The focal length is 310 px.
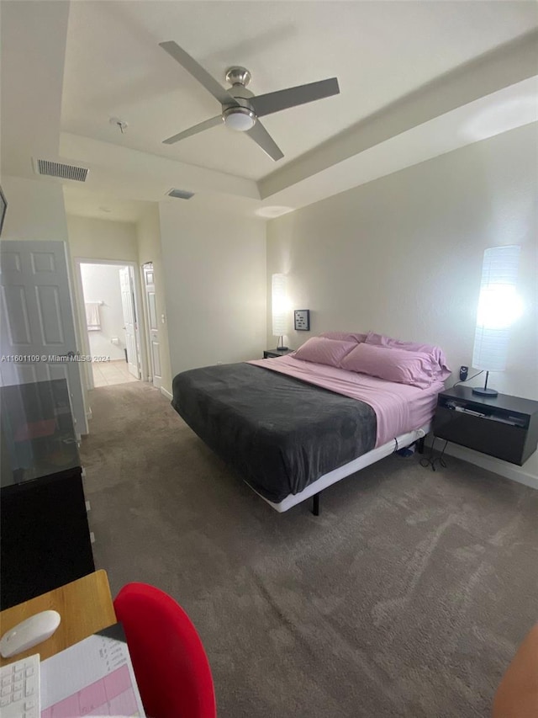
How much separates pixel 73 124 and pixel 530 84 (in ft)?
10.9

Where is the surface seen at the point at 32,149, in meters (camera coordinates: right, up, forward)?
(-1.89, 1.68, 2.46)

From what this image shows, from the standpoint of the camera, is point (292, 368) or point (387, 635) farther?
point (292, 368)

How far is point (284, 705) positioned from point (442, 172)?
372 cm

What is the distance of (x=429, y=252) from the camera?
2936 millimetres

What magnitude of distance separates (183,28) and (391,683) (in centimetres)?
330

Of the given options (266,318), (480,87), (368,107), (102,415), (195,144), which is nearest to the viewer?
(480,87)

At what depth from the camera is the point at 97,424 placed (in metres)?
3.61

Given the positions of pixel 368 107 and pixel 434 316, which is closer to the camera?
pixel 368 107

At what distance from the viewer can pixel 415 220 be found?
9.87 feet

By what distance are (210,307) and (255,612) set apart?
12.0 ft

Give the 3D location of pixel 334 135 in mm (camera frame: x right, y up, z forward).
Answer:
(605, 2069, 2854)

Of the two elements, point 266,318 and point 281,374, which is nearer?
point 281,374

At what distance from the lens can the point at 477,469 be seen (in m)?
2.66

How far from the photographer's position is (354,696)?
3.83 feet

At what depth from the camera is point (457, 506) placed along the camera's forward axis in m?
2.19

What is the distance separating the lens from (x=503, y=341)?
7.65 feet

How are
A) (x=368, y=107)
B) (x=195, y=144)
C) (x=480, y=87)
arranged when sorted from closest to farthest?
(x=480, y=87) < (x=368, y=107) < (x=195, y=144)

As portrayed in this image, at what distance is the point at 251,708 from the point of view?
1.14m

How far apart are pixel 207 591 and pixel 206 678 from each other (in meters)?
1.13

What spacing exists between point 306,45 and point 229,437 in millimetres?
2472

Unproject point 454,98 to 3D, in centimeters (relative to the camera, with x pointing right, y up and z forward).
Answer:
(128, 179, 212)

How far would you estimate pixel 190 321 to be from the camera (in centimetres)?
429
